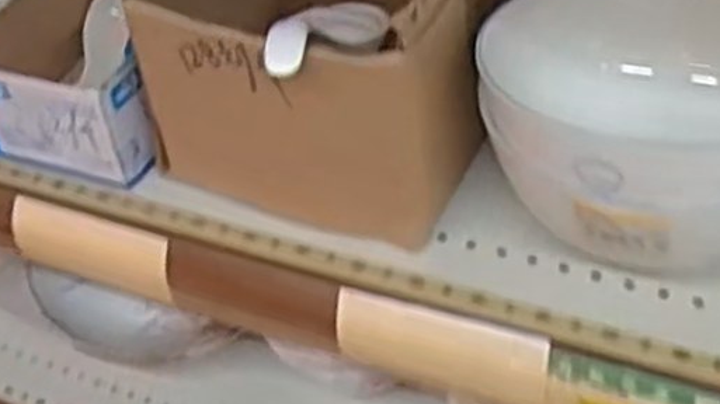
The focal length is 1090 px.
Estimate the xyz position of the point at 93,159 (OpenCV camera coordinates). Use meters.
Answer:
(-0.139, -0.023, 0.564)

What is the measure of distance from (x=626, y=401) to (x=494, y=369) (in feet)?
0.188

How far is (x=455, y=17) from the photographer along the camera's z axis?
472mm

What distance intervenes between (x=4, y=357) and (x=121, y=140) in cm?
33.2

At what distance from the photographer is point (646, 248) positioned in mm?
435

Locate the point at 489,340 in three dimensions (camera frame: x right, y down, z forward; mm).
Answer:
(56, 60, 479)

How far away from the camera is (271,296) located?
524mm

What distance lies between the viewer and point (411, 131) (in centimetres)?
46.9

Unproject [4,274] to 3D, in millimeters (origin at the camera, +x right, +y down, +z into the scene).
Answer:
(-266, 54, 816)

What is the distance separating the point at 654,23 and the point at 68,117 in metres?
0.294

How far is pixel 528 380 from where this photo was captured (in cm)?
47.4

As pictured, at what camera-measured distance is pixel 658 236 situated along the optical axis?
1.412ft

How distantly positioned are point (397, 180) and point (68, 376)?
40.9 centimetres

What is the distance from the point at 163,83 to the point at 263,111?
57 millimetres

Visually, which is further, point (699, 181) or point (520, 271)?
point (520, 271)

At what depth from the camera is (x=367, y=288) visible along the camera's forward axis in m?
0.504

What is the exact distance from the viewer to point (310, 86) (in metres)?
0.463

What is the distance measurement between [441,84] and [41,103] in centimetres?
21.9

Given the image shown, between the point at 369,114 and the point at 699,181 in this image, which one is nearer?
the point at 699,181

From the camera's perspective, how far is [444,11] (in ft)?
1.515
